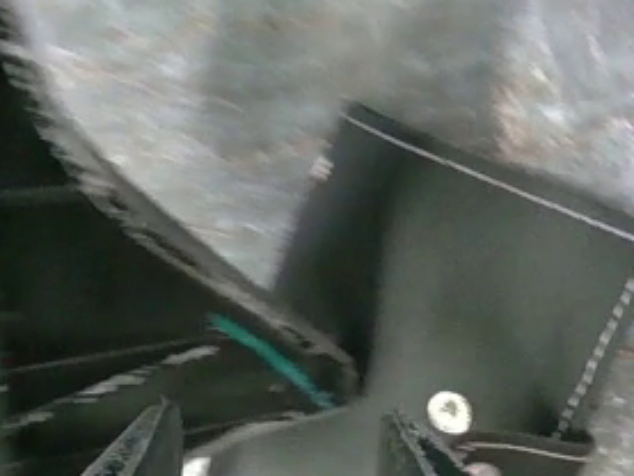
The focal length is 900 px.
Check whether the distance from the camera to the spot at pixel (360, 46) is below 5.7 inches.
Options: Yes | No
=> No
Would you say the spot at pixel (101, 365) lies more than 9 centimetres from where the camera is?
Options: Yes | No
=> Yes
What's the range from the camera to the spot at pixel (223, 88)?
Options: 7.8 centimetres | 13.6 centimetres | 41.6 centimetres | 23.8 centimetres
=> 23.8 centimetres
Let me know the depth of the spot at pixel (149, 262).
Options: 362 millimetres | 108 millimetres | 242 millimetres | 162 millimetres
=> 162 millimetres
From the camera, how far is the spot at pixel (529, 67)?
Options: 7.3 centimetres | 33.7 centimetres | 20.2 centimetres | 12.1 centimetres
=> 20.2 centimetres
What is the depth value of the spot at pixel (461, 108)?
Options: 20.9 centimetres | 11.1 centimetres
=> 20.9 centimetres
